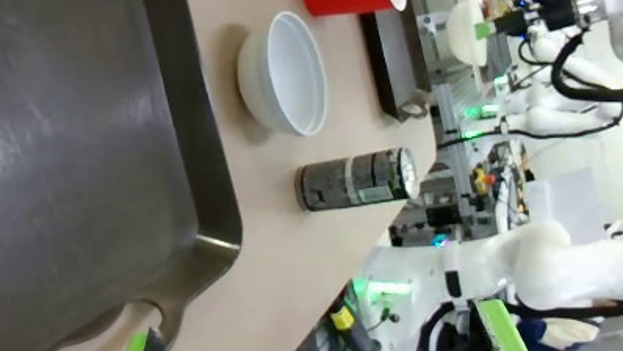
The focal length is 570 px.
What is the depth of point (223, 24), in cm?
49.1
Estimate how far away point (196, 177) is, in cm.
42.2
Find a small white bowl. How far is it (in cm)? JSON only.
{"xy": [265, 55], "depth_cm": 45.4}
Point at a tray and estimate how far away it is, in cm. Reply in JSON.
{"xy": [18, 176], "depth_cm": 29.0}
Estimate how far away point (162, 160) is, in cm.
40.3
